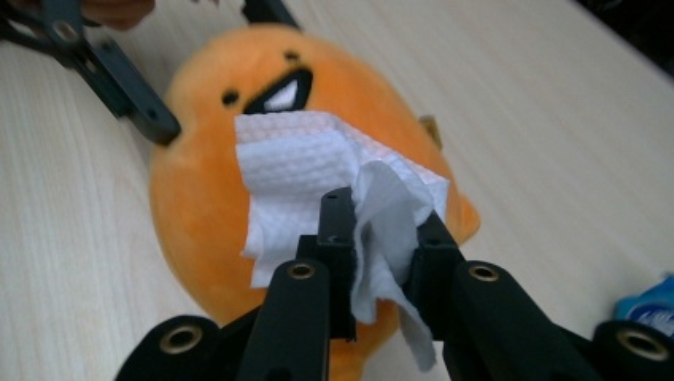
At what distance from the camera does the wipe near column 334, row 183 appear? The depth is 10 cm.
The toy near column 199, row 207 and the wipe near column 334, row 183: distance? My estimate is 6 cm.
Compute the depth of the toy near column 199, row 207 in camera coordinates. The depth is 12 cm.
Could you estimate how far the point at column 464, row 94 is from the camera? Close to 30 cm.
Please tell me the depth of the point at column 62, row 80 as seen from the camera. Somewhere near 22 cm.
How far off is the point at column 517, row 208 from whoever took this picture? It's 25 cm away.
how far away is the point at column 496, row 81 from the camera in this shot It's about 32 cm away.
